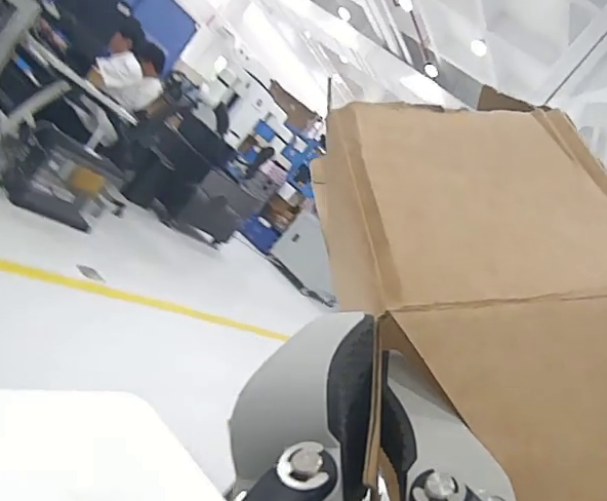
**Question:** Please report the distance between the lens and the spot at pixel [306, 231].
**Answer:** 6.71 m

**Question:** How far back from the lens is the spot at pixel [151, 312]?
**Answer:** 2.84 m

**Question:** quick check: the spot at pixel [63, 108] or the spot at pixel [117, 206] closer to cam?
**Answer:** the spot at pixel [63, 108]

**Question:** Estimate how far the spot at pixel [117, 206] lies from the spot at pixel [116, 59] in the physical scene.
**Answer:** 1.00 m

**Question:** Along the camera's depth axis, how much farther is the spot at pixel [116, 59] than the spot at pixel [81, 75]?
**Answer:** 0.56 m

